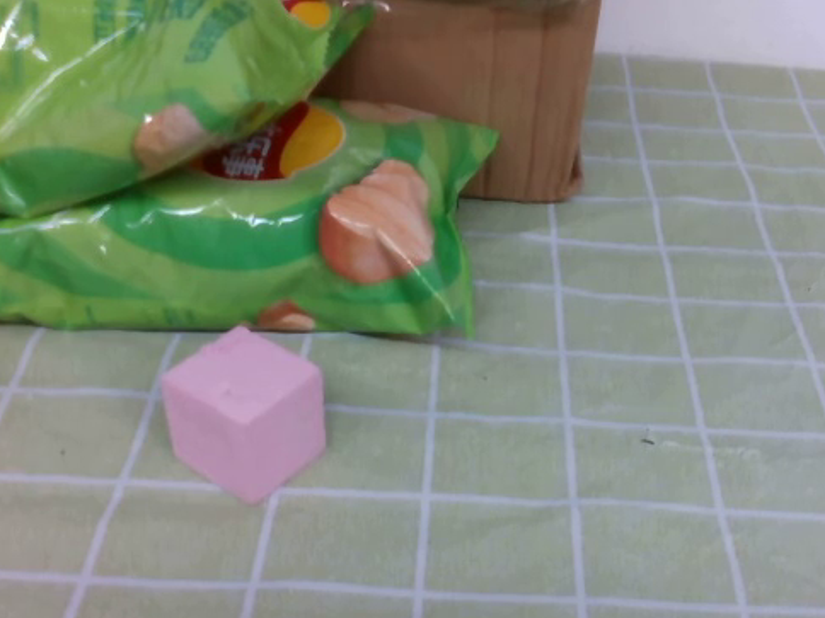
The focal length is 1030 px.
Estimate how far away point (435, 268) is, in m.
0.35
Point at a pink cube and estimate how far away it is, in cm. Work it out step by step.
Pixel: (244, 397)
Endpoints: (182, 460), (311, 363)
Size in the image = sqrt((311 - 182)^2 + (460 - 363)^2) = 161 px
Physical size ≈ 5.3 cm
Depth = focal length * physical size / size in the image = 1030 * 5.3 / 161 = 33.9 cm
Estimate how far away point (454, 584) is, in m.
0.31
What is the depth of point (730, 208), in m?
0.48
